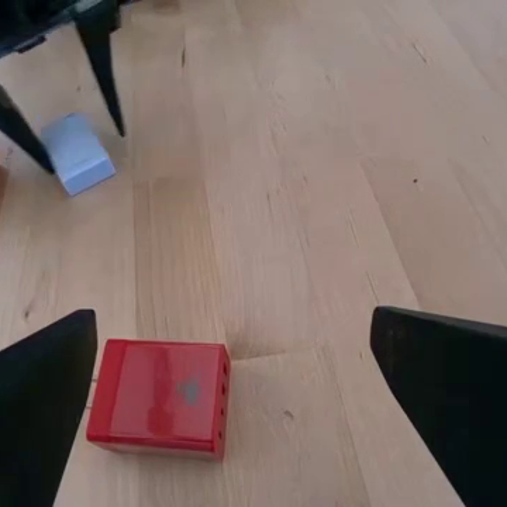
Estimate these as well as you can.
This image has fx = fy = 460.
How far should the hand move laterally to line up with the red block? Give it in mm. left 27
how much further forward from the jaw tips to the red block
Give it in mm. Leave out the unit. 62
how about the red block, up or down from the gripper axis in the gripper cam? down
